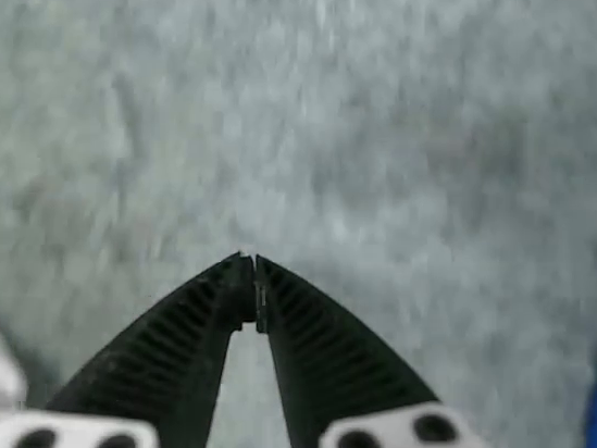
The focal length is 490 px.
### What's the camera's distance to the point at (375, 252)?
15.0cm from the camera.

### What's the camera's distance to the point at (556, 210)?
14.4cm from the camera.

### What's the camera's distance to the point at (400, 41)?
12.2cm from the camera.

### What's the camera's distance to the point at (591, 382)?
17.5cm from the camera.

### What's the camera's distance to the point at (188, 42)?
12.2cm from the camera.

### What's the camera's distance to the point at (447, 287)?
15.6cm from the camera.

